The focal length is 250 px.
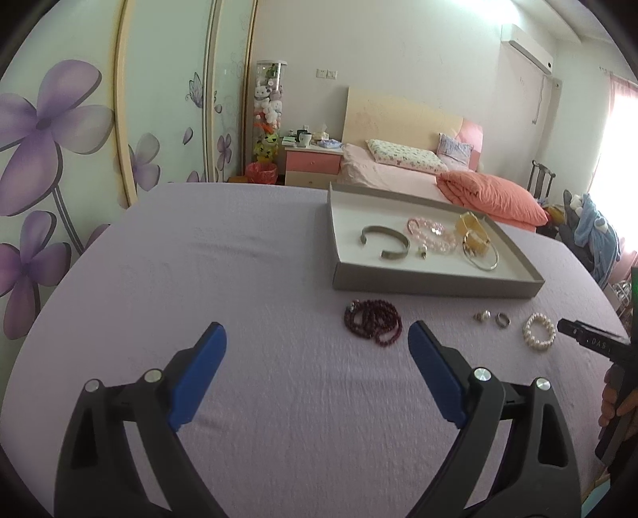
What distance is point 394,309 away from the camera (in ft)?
0.738

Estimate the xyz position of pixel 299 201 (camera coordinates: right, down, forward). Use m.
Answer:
(-0.030, -0.095, 0.389)

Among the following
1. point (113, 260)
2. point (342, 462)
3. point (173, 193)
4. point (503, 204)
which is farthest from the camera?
point (503, 204)

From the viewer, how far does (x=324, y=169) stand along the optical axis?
6.217 feet

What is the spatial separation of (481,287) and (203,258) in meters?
0.327

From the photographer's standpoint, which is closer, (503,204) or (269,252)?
(269,252)

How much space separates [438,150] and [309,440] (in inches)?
97.12

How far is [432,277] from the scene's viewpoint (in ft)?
0.759

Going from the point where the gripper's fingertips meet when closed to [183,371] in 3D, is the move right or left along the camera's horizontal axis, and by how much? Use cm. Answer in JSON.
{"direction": "left", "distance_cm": 4.7}

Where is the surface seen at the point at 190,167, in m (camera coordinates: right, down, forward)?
(-0.672, -0.491, 1.100)

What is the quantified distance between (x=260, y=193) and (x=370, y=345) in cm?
31.2

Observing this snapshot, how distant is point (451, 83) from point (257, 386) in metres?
2.700

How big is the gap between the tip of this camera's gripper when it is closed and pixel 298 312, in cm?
8.9

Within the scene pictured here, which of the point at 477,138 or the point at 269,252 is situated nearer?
the point at 269,252

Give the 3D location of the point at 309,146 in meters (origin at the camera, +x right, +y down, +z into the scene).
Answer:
(-0.067, -0.925, 1.836)

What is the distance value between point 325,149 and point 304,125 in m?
0.403

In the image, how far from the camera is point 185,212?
0.329m

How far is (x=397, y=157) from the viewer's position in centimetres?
168.8

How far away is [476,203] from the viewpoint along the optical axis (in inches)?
44.04

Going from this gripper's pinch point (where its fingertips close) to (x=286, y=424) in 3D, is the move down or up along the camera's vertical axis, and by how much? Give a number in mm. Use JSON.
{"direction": "down", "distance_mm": 75}

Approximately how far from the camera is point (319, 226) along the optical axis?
0.335m

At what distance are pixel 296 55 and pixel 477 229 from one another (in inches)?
83.44

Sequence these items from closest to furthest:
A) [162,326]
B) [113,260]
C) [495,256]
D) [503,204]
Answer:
[162,326] < [113,260] < [495,256] < [503,204]

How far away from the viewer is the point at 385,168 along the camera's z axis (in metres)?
1.638

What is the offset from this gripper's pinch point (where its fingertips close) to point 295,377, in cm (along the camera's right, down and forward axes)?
(-1.7, 5.2, 3.6)

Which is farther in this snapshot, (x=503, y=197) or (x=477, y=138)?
(x=477, y=138)

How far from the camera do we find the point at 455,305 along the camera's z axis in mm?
243
